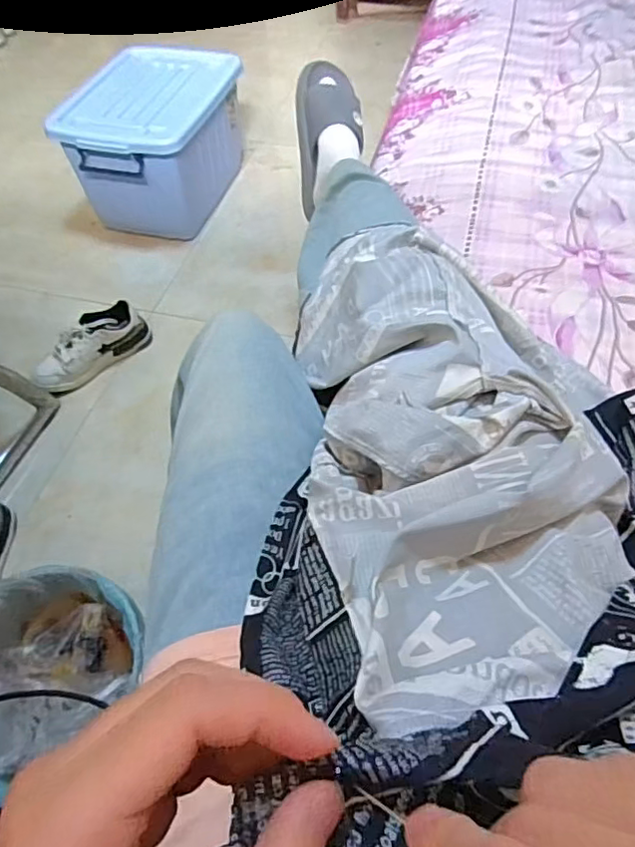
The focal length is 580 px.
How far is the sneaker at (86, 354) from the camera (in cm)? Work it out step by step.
Edges: (35, 382), (142, 316)
Physical span across the view ~ 27.5 cm
Span in the image = sqrt((142 - 35)**2 + (382 - 316)**2) = 126 px
Distance = focal length * physical span / span in the image = 580 * 27.5 / 126 = 126.6 cm
